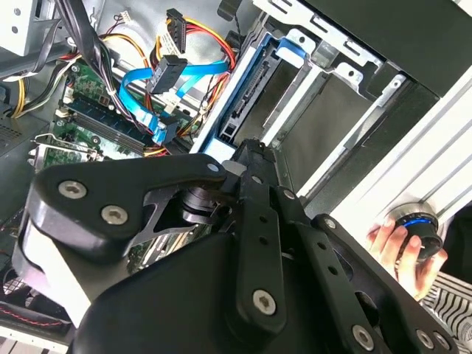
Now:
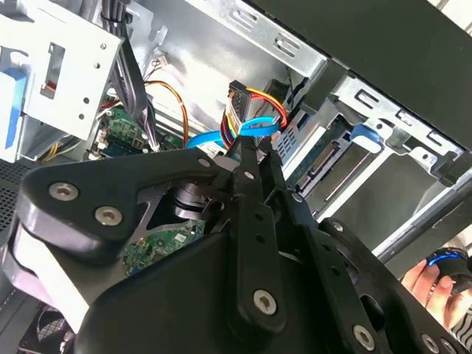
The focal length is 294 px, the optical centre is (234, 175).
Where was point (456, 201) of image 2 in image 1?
[382, 117]
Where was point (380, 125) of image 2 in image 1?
[303, 38]
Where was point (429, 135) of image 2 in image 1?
[346, 43]
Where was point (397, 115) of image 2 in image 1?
[312, 20]
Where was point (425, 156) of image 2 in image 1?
[351, 73]
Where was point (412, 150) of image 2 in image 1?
[337, 66]
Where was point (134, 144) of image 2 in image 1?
[100, 101]
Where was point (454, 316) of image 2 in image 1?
[427, 279]
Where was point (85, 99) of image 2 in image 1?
[16, 10]
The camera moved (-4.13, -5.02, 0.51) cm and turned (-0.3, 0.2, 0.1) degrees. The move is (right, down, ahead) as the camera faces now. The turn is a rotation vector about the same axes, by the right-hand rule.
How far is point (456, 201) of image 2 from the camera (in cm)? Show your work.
Match in image 1: (382, 117)
Lens distortion: small
With the camera's turn undone = (382, 117) rotated by (0.3, -0.2, -0.1) degrees = (381, 115)
Shift in y = 115 - 201 = -86 px
Pixels from centre = 115 - 175 = -60 px
Depth = (focal length × move down - pixels from centre × move ahead) / shift = (294 × (-5.02) - (-60) × 0.51) / (-86) = (-1475.88 - (-30.6)) / (-86) = -1445.28 / (-86) = 16.8 cm
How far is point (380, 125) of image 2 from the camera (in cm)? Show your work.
Match in image 1: (303, 38)
Lens distortion: small
With the camera's turn undone = (303, 38) rotated by (0.3, -0.2, -0.1) degrees = (302, 36)
Shift in y = 36 - 125 = -89 px
Pixels from centre = 36 - 175 = -139 px
Depth = (focal length × move down - pixels from centre × move ahead) / shift = (294 × (-5.02) - (-139) × 0.51) / (-89) = (-1475.88 - (-70.89)) / (-89) = -1404.99 / (-89) = 15.8 cm
